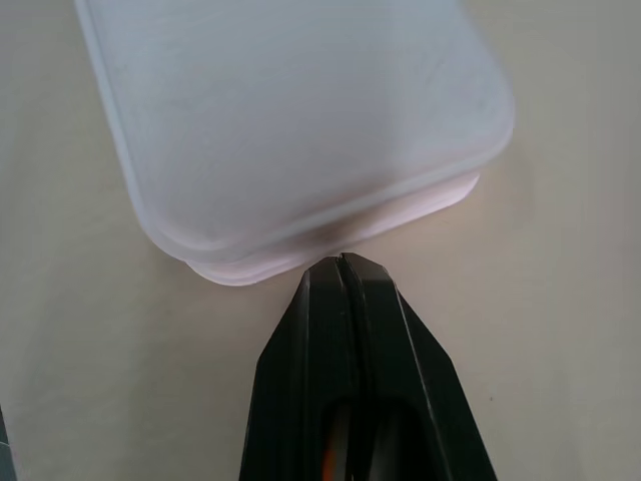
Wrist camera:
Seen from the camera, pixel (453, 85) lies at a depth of 3.8 inches.
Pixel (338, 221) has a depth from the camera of 3.5 inches.
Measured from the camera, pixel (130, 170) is 3.5 inches away.
